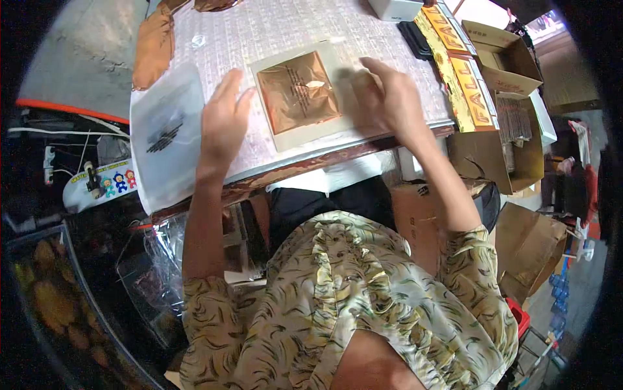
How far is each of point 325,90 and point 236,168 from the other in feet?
0.69

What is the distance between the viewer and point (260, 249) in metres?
0.77

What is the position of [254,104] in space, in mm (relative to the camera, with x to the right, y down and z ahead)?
(-97, -166, 334)

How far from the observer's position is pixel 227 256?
74.6cm

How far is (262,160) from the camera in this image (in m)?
0.34

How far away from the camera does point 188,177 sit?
32.9cm

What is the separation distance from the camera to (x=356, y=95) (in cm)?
32.8

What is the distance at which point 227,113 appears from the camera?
0.25 m

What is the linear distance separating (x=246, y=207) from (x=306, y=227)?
406 mm

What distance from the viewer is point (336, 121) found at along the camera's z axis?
0.33 meters

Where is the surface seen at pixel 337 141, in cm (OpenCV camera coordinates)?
(5.2, -9.1, 33.1)

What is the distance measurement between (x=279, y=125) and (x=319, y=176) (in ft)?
0.82

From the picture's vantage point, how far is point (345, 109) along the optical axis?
1.081 ft

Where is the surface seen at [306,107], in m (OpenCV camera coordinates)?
(-0.002, -0.149, 0.323)

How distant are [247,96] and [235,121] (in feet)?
0.16

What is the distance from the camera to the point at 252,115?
1.104 feet
